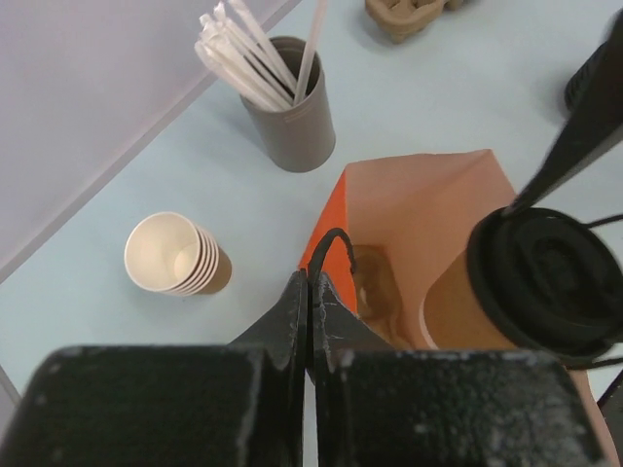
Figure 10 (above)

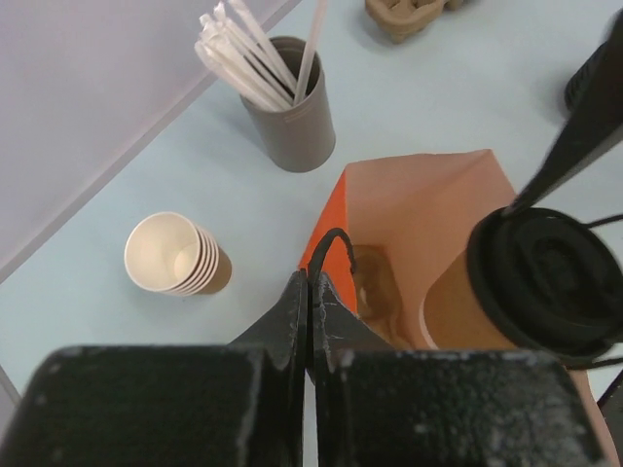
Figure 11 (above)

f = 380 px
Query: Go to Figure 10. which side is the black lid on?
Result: Right
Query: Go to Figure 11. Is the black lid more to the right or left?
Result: Right
